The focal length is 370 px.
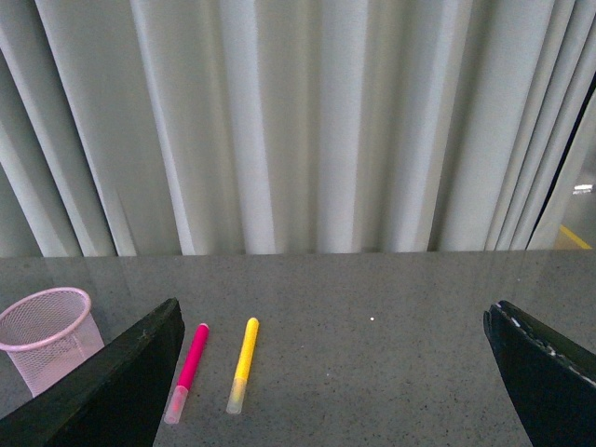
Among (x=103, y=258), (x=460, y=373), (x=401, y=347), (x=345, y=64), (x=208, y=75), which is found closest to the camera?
(x=460, y=373)

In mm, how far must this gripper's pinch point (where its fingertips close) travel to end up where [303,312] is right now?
438

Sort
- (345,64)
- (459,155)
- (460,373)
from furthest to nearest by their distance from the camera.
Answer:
(459,155) → (345,64) → (460,373)

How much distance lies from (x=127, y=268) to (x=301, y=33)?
47.3 cm

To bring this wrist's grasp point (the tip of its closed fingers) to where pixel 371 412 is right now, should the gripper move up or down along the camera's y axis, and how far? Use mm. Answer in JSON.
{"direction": "down", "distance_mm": 171}

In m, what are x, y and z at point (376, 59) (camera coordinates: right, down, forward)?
(0.110, -0.237, 0.518)

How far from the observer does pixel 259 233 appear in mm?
662

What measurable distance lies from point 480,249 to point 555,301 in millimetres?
149

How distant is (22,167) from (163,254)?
0.268 metres

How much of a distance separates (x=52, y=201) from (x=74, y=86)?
0.706 ft

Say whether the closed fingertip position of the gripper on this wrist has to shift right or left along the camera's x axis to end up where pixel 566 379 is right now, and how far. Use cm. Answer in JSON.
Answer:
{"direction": "right", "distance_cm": 4.5}

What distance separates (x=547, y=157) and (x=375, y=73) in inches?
11.52

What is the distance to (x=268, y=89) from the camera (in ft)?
1.729

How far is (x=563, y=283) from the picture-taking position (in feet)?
1.879

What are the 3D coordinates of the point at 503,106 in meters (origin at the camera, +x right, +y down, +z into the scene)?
(0.286, -0.170, 0.514)

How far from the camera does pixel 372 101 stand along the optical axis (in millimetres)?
537

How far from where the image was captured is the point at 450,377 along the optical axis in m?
0.423

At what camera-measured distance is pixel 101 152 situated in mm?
565

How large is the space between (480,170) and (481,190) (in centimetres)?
3.4

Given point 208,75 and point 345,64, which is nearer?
point 345,64

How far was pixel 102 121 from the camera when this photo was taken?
1.806 ft

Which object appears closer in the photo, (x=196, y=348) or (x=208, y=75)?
(x=196, y=348)

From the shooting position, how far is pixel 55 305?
41.5 cm

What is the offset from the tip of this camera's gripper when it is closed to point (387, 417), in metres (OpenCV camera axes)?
(0.085, 0.174, 0.281)

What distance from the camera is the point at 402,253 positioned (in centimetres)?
66.3

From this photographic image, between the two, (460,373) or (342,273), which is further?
(342,273)

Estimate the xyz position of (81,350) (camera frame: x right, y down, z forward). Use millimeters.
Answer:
(-226, 128, 382)
